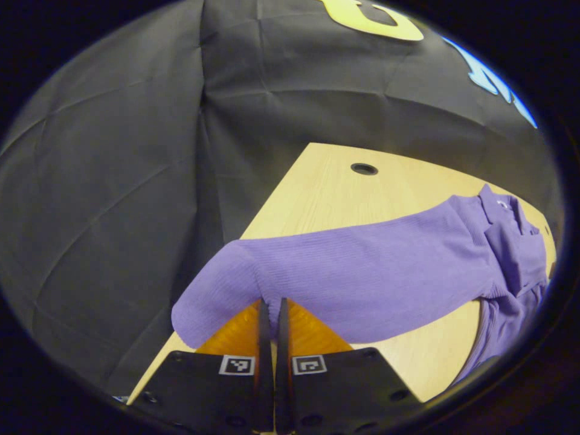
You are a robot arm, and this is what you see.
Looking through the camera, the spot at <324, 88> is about 17.1 in away.
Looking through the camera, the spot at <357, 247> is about 7.7 in away.
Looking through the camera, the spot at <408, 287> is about 6.2 in away.
